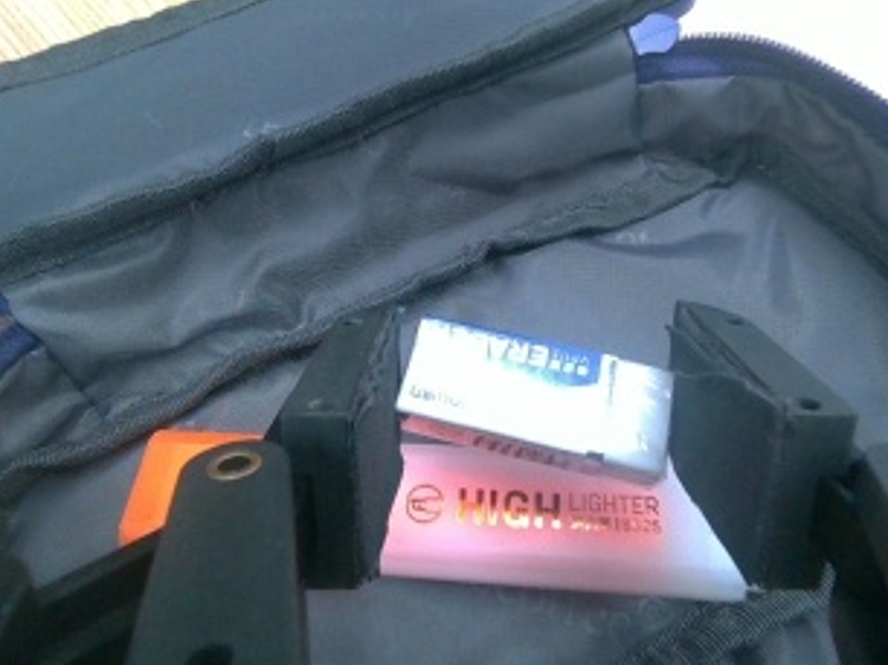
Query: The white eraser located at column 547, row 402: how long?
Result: Around 1.5 inches.
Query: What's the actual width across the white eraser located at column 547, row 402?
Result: Around 0.6 inches.
